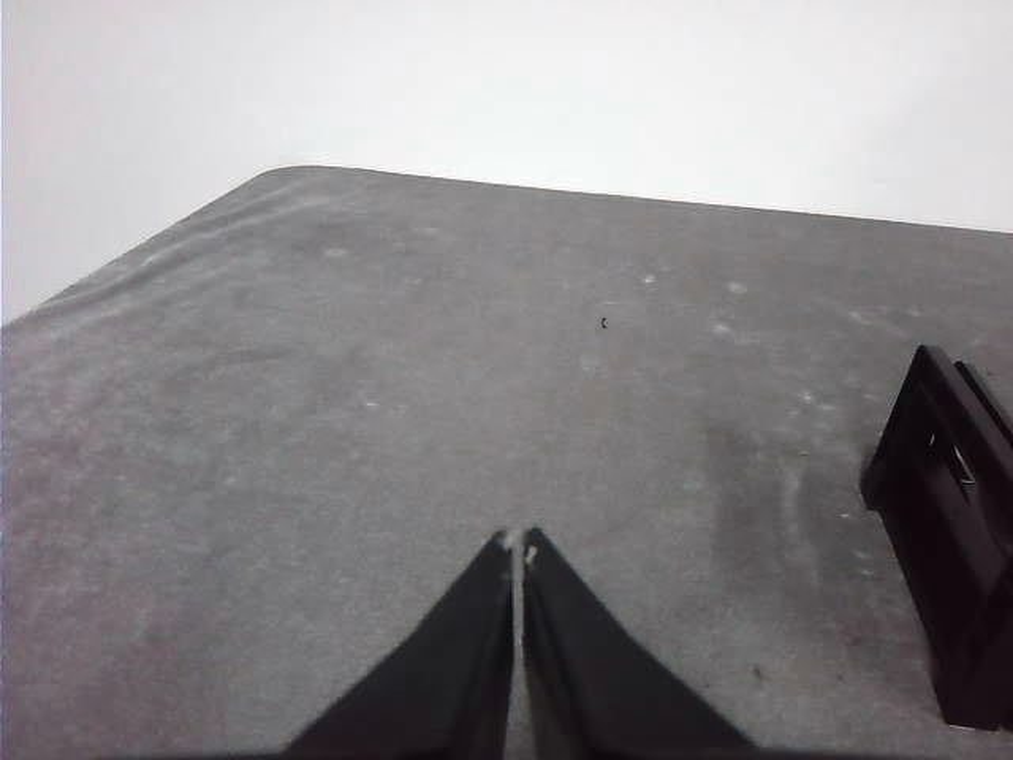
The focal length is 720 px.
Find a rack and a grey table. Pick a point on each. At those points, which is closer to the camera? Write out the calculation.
Rack: pixel (950, 524), depth ≈ 26.0 cm
Grey table: pixel (398, 398), depth ≈ 38.8 cm
Depths: 26.0 < 38.8
Closer to the camera: rack
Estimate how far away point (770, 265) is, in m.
0.580
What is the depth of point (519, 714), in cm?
23.3
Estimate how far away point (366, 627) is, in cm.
25.9
